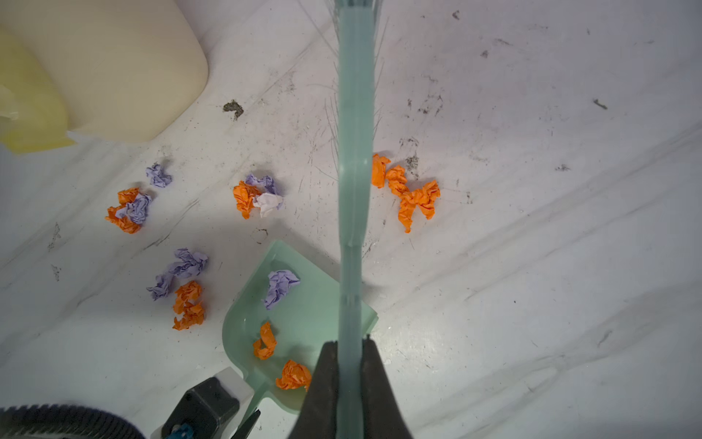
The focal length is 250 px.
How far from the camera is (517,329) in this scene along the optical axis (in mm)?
268

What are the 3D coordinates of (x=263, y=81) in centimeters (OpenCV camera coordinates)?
(-11.4, -16.8, 33.6)

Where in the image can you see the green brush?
(355, 152)

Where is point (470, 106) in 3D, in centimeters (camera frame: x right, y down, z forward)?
(14.2, -11.4, 28.4)

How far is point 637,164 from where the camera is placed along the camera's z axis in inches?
9.88

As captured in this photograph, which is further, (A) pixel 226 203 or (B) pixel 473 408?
(A) pixel 226 203

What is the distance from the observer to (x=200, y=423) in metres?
0.154

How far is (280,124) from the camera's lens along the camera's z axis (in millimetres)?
330

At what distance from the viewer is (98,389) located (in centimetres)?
38.0

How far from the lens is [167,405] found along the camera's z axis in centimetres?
35.3

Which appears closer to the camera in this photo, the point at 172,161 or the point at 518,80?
the point at 518,80

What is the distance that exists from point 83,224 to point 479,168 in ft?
1.921

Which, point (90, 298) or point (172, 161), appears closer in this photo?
point (172, 161)

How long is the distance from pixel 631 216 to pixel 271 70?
441 mm

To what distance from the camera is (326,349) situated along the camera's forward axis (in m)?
0.085

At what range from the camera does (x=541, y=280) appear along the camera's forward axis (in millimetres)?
265

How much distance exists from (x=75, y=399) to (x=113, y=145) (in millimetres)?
380

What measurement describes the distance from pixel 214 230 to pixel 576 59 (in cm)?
47.4
